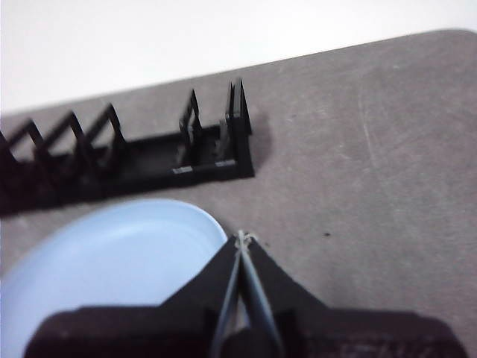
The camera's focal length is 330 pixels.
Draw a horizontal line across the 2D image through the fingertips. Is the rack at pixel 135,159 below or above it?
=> above
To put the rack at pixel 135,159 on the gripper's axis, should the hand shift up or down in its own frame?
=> down
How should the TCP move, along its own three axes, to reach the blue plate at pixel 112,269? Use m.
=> left by 0.118 metres, down by 0.115 metres, forward by 0.139 metres
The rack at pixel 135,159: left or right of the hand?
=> left
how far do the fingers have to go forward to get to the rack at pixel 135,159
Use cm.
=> 31.7 centimetres
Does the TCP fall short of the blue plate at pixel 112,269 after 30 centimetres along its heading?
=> no
